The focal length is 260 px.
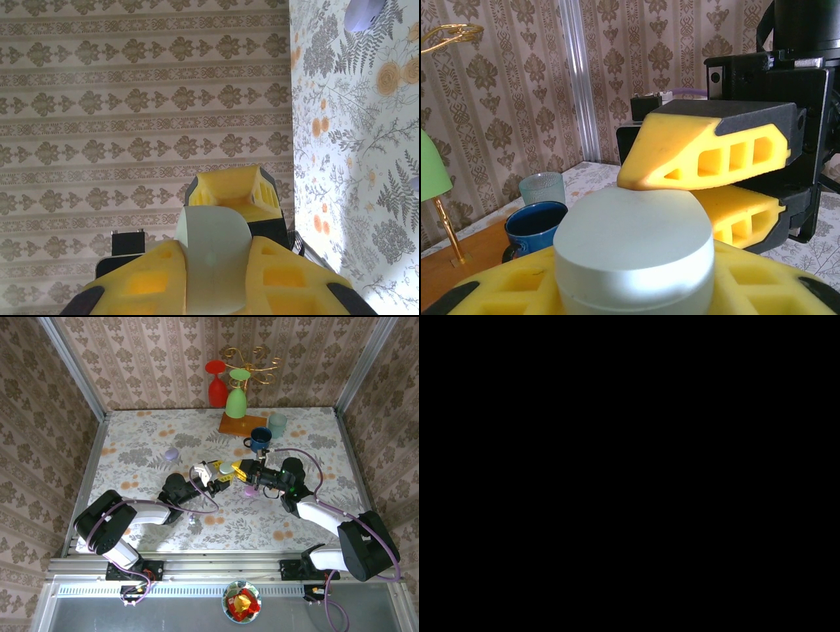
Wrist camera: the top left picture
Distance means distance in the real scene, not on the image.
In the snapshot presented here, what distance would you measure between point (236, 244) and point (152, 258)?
0.092 ft

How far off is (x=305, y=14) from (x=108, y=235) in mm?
784

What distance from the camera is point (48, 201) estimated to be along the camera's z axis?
2.501 ft

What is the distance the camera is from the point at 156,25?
733 mm

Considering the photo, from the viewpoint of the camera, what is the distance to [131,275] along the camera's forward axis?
0.232 ft

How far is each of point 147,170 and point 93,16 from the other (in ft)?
1.541

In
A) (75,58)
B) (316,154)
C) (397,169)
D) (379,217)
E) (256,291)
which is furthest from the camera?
(75,58)

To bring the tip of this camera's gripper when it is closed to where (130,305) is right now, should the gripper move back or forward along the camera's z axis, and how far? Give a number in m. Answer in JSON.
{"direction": "back", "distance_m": 0.035}

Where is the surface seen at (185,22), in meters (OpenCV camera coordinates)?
(-0.075, -0.390, 0.733)

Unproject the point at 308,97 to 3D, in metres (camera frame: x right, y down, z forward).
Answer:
(0.214, -0.132, 0.561)

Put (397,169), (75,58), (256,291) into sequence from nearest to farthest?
(256,291)
(397,169)
(75,58)

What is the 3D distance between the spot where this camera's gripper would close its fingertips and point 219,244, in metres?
0.011

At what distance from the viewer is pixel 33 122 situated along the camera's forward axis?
2.455 feet

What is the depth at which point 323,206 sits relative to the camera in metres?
0.516

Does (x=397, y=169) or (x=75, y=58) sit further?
(x=75, y=58)

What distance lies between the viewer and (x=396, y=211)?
1.013 ft

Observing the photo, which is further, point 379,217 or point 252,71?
point 252,71

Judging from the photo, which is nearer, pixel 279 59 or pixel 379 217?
pixel 379 217

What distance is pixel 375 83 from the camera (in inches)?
13.21

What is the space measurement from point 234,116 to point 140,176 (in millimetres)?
327

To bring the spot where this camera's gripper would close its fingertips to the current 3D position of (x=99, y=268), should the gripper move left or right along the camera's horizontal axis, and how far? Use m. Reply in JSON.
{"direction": "left", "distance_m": 0.070}

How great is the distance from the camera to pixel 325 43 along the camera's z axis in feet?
1.533

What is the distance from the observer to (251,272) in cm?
7.1

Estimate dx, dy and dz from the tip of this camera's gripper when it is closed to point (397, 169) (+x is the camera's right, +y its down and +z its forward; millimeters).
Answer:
(224, -21, 212)

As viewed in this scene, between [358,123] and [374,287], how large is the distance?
9.30 inches

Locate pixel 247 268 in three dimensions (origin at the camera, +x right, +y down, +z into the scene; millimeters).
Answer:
(12, 36, 84)

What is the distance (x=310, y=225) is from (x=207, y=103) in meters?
0.425
